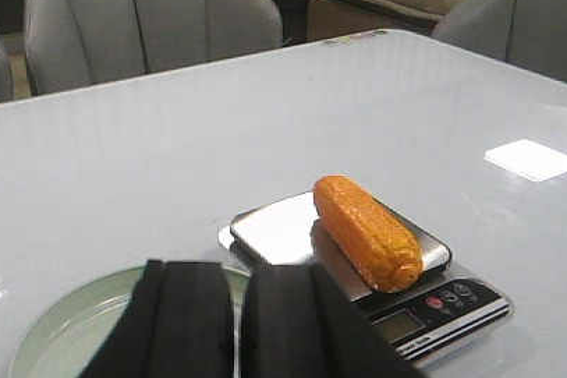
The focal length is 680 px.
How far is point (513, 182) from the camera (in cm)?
71.4
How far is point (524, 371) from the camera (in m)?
0.473
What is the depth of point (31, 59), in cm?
110.6
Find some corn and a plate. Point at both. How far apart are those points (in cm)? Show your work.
Corn: pixel (382, 250), depth ≈ 47.6 cm
Plate: pixel (63, 341), depth ≈ 47.5 cm
Difference in the image plane ≈ 23.0 cm
Depth difference = 47.6 - 47.5 = 0.1 cm
Straight-line distance = √(difference in the image plane² + depth difference²) = √(23.0² + 0.1²) = 23.0 cm
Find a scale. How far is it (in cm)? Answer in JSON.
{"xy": [428, 320], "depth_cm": 48.6}
